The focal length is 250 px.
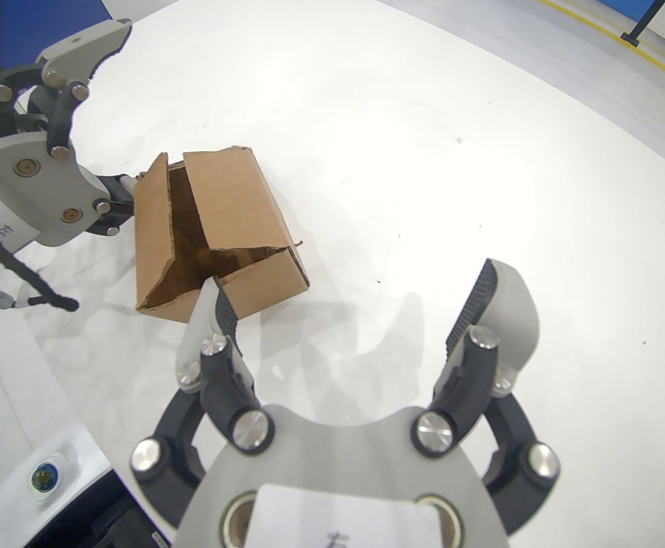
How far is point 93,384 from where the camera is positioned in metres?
0.172

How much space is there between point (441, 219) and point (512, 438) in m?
0.193

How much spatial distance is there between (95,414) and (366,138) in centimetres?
34.0

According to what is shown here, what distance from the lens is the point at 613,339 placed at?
200 millimetres

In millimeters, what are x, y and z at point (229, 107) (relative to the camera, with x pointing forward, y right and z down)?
(277, -130, -181)

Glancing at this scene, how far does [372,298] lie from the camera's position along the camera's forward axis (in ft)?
0.673

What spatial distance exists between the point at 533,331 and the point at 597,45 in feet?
9.333

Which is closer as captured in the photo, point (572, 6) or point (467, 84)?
point (467, 84)

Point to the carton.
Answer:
(218, 233)

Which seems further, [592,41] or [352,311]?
[592,41]

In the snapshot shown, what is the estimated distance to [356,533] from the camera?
42mm

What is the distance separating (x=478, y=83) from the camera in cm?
31.0

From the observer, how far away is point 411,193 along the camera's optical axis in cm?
24.3

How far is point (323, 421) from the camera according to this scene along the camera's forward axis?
6.79 inches

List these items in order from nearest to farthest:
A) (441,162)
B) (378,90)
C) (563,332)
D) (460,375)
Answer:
(460,375)
(563,332)
(441,162)
(378,90)

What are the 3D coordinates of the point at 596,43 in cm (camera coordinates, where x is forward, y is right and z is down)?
(162.0, 184.6, -161.7)

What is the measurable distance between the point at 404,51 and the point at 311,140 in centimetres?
20.5

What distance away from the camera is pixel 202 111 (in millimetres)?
274
